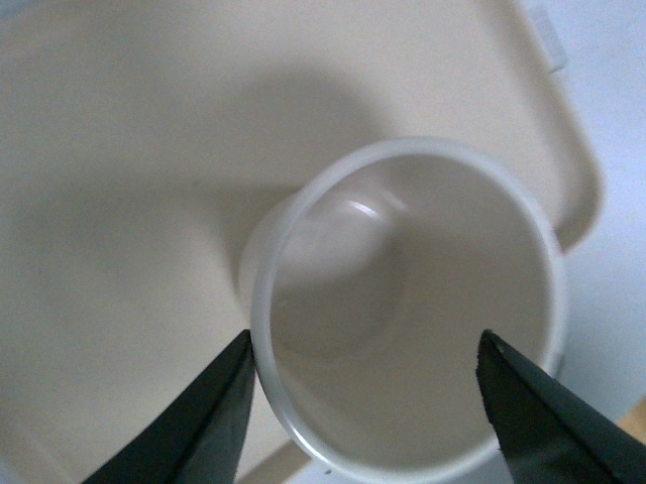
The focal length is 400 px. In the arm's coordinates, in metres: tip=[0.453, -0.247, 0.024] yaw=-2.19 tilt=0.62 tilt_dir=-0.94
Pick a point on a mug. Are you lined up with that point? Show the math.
Mug: pixel (405, 313)
Spot straight below the gripper: (300, 305)
Offset right in the image ≈ 0.048 m
Offset up in the image ≈ -0.002 m
Image right, in the arm's axes = (cos(yaw), sin(yaw)) = (cos(-2.19), sin(-2.19)) = (-0.580, -0.814)
Image up, in the arm's axes = (-sin(yaw), cos(yaw)) = (0.814, -0.580)
Move = offset right × image right + offset up × image up = 0.048 × (-0.580, -0.814) + (-0.002) × (0.814, -0.580) = (-0.029, -0.038) m
New position = tip + move = (0.453, -0.247) + (-0.029, -0.038) = (0.424, -0.285) m
Length of the move = √((-0.029)² + (-0.038)²) = 0.048 m
Lined up (within 0.02 m)? 0.048 ≥ 0.02, so no
